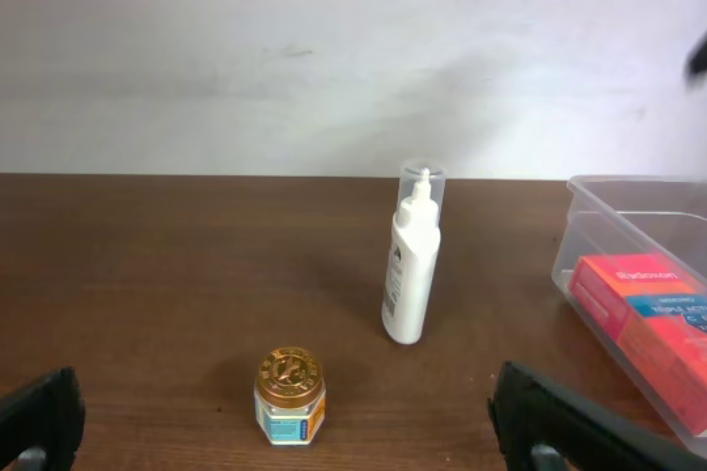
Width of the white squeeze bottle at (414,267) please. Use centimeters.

3.3 cm

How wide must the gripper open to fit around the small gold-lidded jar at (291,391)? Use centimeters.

4.2 cm

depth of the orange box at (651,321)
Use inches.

11.8 in

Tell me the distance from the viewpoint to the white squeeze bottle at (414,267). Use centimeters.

30.1 cm

